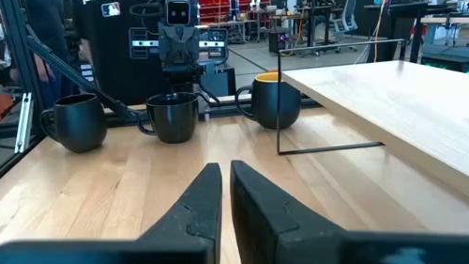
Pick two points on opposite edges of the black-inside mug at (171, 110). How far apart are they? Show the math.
Real size ~ 11.1 cm
Endpoints: (159, 139), (180, 92)
Size in pixels = sqrt((180 - 159)**2 + (139 - 92)**2) = 51 px
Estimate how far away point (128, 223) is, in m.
0.40
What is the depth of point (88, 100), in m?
0.61
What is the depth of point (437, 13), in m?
2.74
